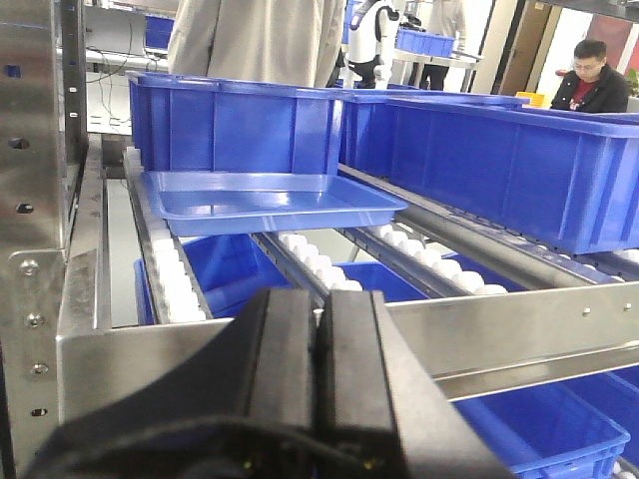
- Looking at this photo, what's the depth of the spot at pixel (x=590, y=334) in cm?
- 51.7 centimeters
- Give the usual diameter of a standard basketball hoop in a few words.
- 18 inches (about 46 cm)
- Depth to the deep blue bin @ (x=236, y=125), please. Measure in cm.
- 80.3 centimeters
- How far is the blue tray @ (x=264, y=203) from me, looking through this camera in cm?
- 75.1 centimeters
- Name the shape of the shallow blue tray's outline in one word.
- Rectangular
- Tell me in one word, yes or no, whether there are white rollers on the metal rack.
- Yes
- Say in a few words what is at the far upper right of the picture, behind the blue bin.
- A person in a dark jacket
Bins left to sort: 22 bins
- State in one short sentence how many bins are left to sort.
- There are 22 bins left to sort.
